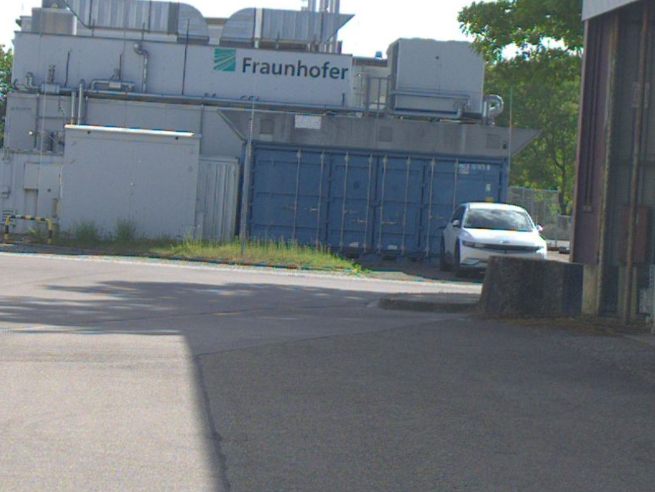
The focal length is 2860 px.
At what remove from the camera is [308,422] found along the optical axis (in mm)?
19102

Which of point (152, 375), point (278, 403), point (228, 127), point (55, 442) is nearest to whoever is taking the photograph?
point (55, 442)

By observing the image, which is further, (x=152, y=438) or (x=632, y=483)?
(x=152, y=438)

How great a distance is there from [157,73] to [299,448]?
55.7 metres

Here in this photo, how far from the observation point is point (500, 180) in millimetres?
66364

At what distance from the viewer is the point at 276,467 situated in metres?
15.8

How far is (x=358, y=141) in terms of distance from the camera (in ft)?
217

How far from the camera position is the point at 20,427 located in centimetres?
1776

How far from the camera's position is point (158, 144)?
65312 millimetres

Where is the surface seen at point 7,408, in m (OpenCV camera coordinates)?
(-2.16, 1.09, 19.21)

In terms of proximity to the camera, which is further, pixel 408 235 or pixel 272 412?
pixel 408 235

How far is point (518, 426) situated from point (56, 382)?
13.2 feet

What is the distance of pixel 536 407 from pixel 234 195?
47209 mm

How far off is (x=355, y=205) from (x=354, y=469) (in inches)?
1983

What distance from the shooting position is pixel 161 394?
20.8 m

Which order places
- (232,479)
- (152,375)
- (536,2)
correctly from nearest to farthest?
(232,479) → (152,375) → (536,2)

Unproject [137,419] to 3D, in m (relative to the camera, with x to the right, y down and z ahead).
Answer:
(-1.25, 1.13, 18.70)

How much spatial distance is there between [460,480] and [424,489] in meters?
0.63

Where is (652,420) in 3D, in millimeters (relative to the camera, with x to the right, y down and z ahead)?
(2359, 1257, 20983)

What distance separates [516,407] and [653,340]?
10779mm

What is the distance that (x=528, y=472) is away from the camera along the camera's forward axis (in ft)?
53.4

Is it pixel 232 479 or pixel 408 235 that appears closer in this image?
pixel 232 479

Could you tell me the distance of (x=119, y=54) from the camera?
72.2 metres
